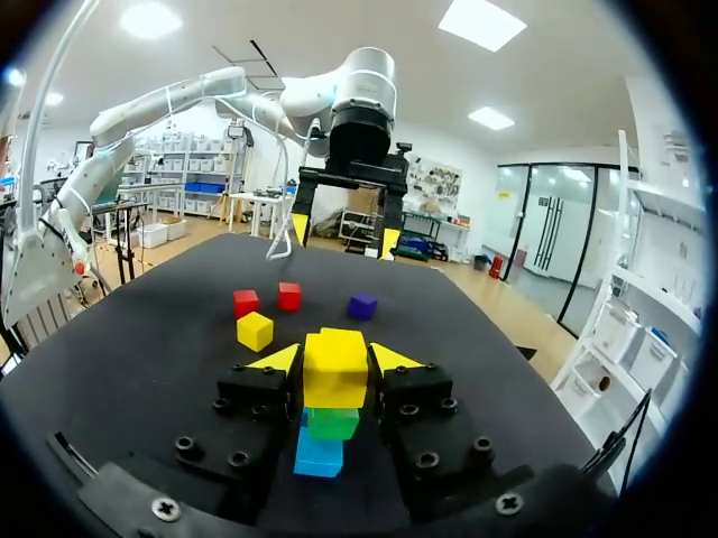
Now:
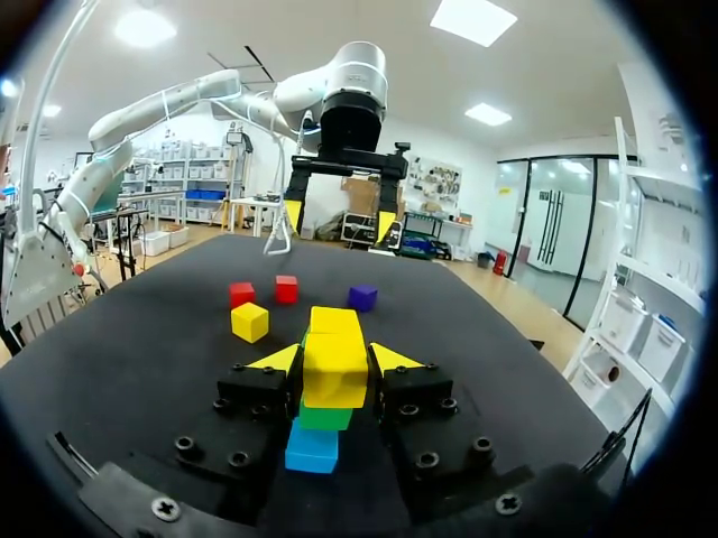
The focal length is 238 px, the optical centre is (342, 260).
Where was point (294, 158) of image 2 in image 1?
[301, 169]
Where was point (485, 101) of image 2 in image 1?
[488, 105]
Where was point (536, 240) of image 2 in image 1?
[533, 245]
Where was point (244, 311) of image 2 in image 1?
[249, 320]
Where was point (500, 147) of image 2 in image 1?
[502, 151]
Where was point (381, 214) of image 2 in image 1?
[387, 230]
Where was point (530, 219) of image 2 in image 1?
[528, 224]
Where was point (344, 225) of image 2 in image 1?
[343, 223]
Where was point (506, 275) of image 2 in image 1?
[502, 278]
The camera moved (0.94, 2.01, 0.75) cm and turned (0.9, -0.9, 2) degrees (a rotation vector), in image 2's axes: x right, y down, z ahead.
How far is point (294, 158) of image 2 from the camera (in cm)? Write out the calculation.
Same point in image 1: (301, 169)
Lens distortion: too large to triangulate
Depth ≈ 27.0 cm
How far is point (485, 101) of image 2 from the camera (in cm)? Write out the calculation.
Same point in image 1: (488, 105)
Lens distortion: too large to triangulate
Depth ≈ 243.3 cm
